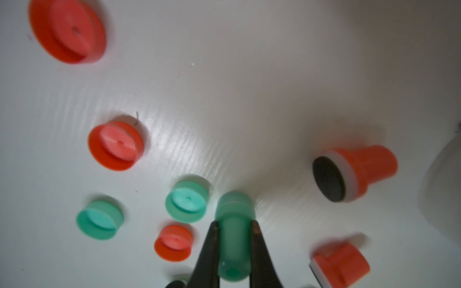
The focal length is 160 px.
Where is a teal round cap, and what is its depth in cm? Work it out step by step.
Position in the image: (100, 219)
Edge pixels: (84, 208), (116, 231)
Apparent size = sqrt((116 - 84)**2 + (231 - 208)**2) = 39 px
Physical size ~ 2.5 cm
Distance = focal length * physical size / apparent size = 160 * 2.5 / 39 = 10.3 cm
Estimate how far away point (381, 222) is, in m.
0.118
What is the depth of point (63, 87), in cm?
8.2
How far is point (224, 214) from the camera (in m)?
0.089
